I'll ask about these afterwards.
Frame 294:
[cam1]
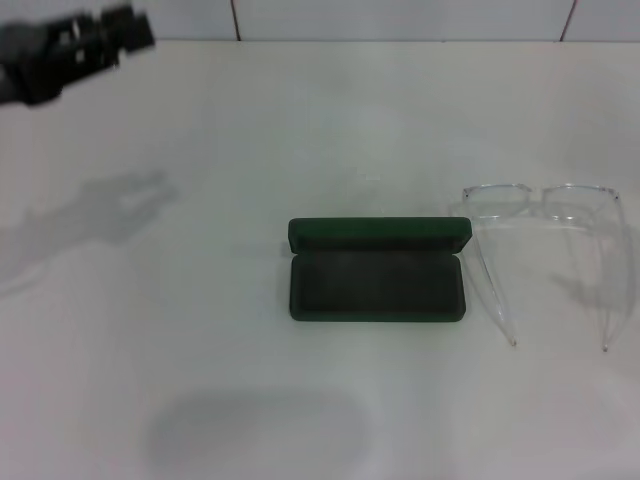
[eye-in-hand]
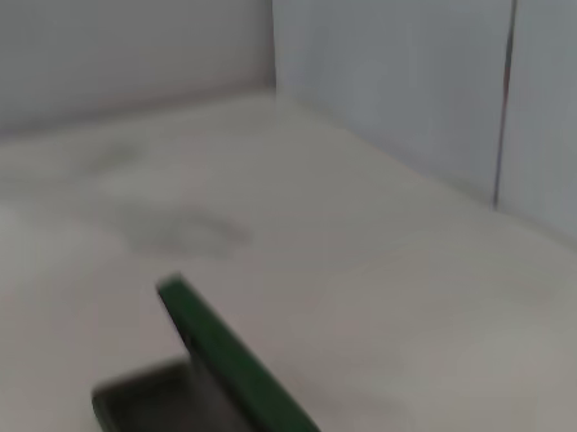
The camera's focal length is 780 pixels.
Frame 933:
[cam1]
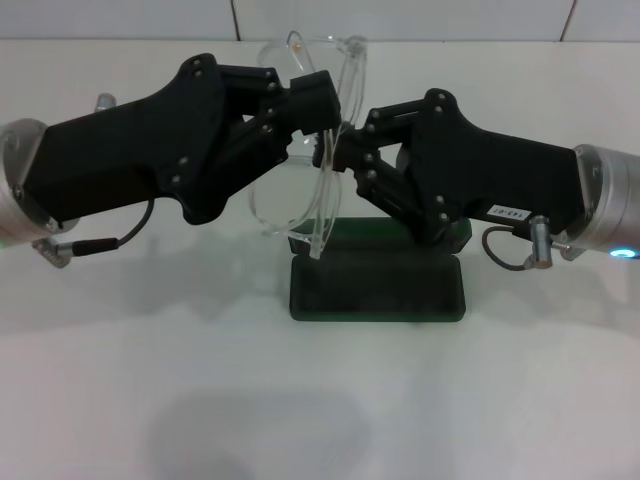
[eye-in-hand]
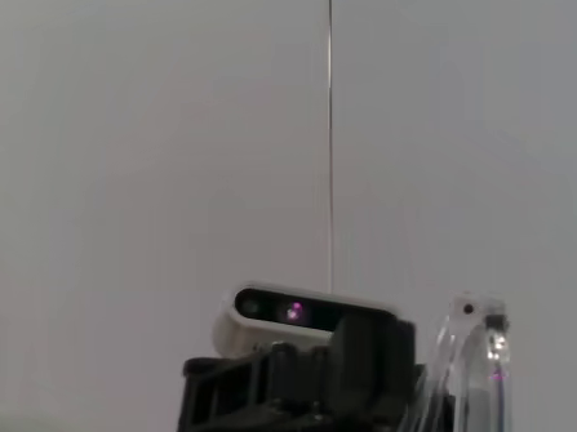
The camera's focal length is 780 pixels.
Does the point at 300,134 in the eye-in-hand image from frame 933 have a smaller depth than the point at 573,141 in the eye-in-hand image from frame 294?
Nope.
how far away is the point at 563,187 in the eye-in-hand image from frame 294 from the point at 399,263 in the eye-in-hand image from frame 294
5.6 in.
